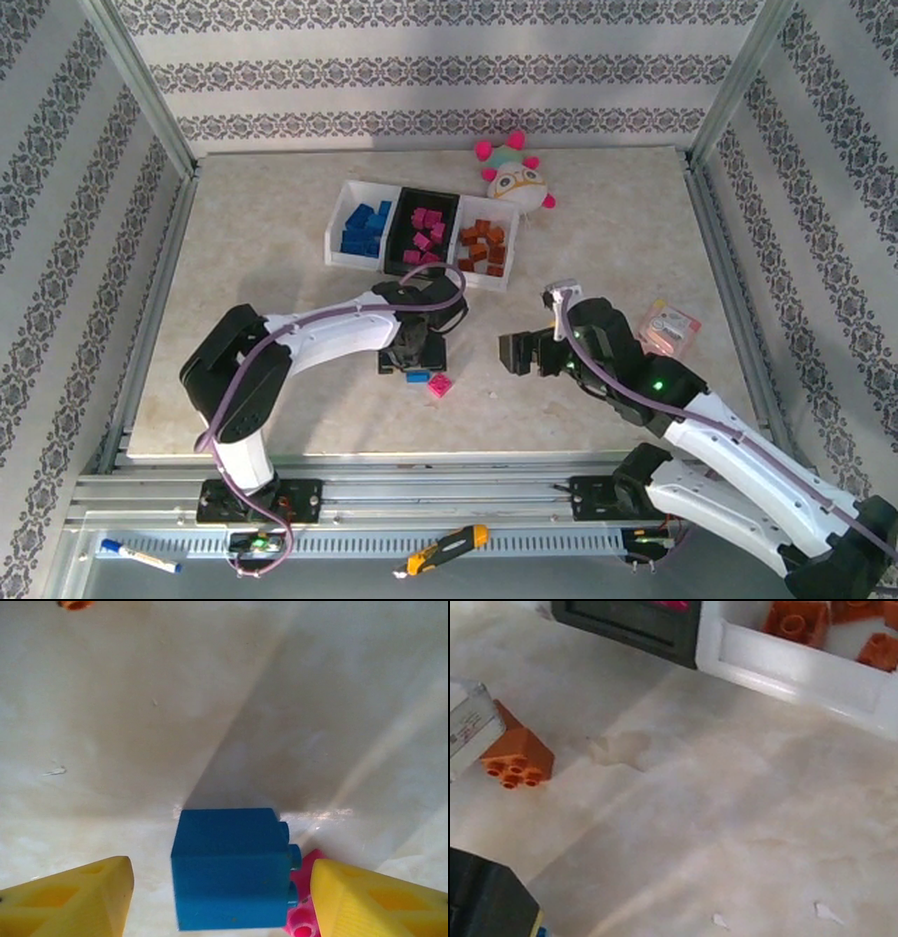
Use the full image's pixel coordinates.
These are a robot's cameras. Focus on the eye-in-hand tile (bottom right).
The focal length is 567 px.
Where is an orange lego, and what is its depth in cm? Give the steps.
Pixel: (518, 758)
Opposite edges: (489, 775), (530, 730)
Size in pixels = √((530 - 489)² + (775 - 730)²) = 61 px
Real size ≈ 3.8 cm
Depth = focal length · real size / size in pixels = 567 · 3.8 / 61 = 35.3 cm
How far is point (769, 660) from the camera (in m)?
0.288
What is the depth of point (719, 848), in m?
0.300
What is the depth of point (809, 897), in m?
0.275
